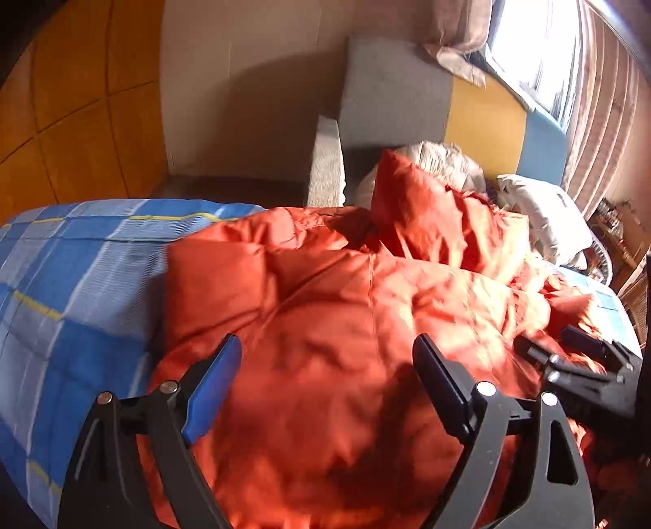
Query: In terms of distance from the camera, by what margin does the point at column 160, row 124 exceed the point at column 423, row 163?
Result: About 14 inches further away.
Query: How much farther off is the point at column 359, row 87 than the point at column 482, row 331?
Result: The point at column 359, row 87 is 20 inches farther back.
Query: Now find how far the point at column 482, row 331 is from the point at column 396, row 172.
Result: About 6 inches.
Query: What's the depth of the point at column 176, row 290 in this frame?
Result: That's 5 inches.
